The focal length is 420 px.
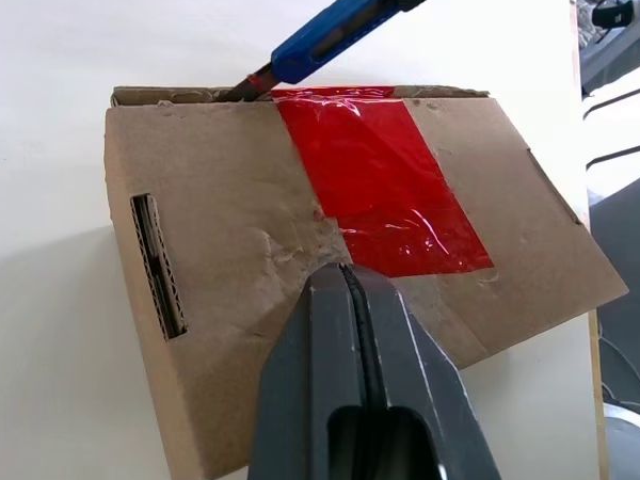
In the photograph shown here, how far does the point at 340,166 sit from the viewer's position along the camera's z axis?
5.04 inches

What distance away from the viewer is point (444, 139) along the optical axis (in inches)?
6.01

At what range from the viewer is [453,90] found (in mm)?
174

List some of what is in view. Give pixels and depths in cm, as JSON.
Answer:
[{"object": "red tape", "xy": [382, 180], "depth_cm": 13.1}]

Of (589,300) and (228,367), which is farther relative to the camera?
(589,300)

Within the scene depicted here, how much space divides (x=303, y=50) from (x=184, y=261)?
77mm

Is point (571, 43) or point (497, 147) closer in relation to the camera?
point (497, 147)

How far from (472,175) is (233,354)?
0.104 metres

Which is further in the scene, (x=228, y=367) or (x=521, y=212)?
(x=521, y=212)

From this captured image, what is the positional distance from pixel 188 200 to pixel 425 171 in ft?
0.253

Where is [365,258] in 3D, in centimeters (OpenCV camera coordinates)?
(1.2, 0.5, 11.4)

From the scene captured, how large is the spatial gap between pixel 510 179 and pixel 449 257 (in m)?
0.051

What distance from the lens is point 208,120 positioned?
0.393ft

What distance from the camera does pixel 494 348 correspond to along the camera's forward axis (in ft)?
0.371

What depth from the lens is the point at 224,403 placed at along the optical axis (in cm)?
8.3

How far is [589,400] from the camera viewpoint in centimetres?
20.8

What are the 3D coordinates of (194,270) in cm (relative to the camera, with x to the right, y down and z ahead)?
(-2.9, 0.7, 9.7)

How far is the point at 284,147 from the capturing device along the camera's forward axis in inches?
4.89
